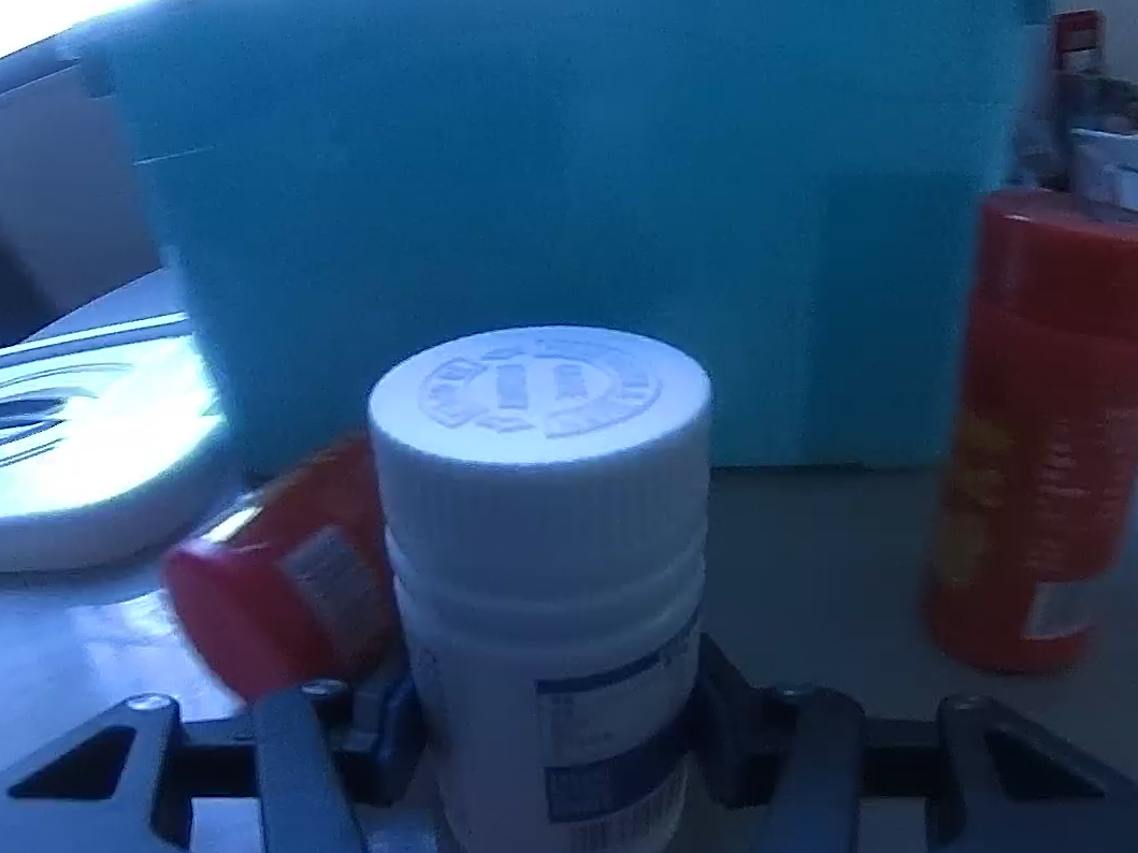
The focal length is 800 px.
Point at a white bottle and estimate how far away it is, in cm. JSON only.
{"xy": [545, 581], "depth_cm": 8.6}
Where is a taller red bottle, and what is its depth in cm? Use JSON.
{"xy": [1055, 431], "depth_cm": 13.7}
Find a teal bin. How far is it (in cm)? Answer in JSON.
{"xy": [593, 173], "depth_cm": 20.1}
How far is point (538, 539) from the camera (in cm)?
8.4
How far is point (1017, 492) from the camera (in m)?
0.147
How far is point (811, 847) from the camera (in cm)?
6.2
